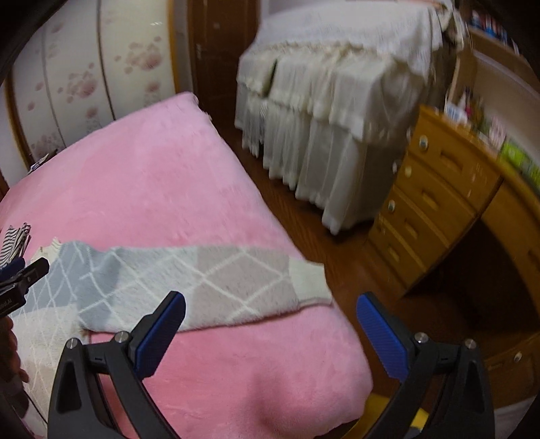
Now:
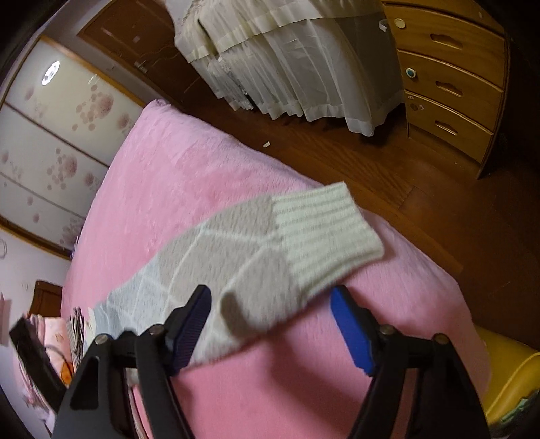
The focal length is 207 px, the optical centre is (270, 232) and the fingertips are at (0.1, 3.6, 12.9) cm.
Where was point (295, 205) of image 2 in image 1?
[298, 265]
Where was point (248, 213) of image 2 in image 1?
[275, 257]
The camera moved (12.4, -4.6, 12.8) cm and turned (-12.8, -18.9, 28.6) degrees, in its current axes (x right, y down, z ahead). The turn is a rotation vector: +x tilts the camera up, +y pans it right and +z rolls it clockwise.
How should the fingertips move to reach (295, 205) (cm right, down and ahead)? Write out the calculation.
Match in image 1: (298, 265)
Lens distortion: small
With the camera's turn undone = (298, 265) rotated by (12.8, 18.9, -28.6) degrees = (373, 183)
Parallax in x = 373 − 295 = 78 px
Pixels from centre = 373 − 270 = 103 px
Depth = (focal length × move right − pixels from centre × move ahead) ÷ parallax = (207 × 12.4 − 103 × 12.8) ÷ 78 = (2566.8 − 1318.4) ÷ 78 = 1248.4 ÷ 78 = 16.0 cm
Right of the camera = (x − centre x) × depth ÷ focal length = (295 − 270) × 16.0 ÷ 207 = 1.9 cm
Down from the camera = (y − centre y) × depth ÷ focal length = (205 − 232) × 16.0 ÷ 207 = -2.1 cm
Offset = (right, down, depth) − fingertips = (1.9, -2.1, 16.0) − (0.1, 3.6, 12.9) = (1.8, -5.7, 3.1) cm
Would closing now pinch that exact spot? no
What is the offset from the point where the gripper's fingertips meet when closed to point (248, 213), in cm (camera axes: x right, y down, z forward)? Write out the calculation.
Match in image 1: (275, 257)
Lens distortion: small
With the camera's turn undone = (275, 257) rotated by (12.8, 18.9, -28.6) degrees = (344, 189)
Parallax in x = 344 − 248 = 96 px
Pixels from centre = 344 − 270 = 74 px
Depth = (focal length × move right − pixels from centre × move ahead) ÷ parallax = (207 × 12.4 − 74 × 12.8) ÷ 96 = (2566.8 − 947.2) ÷ 96 = 1619.6 ÷ 96 = 16.9 cm
Right of the camera = (x − centre x) × depth ÷ focal length = (248 − 270) × 16.9 ÷ 207 = -1.8 cm
Down from the camera = (y − centre y) × depth ÷ focal length = (213 − 232) × 16.9 ÷ 207 = -1.6 cm
Offset = (right, down, depth) − fingertips = (-1.8, -1.6, 16.9) − (0.1, 3.6, 12.9) = (-1.9, -5.2, 4.0) cm
Would closing now pinch that exact spot? no
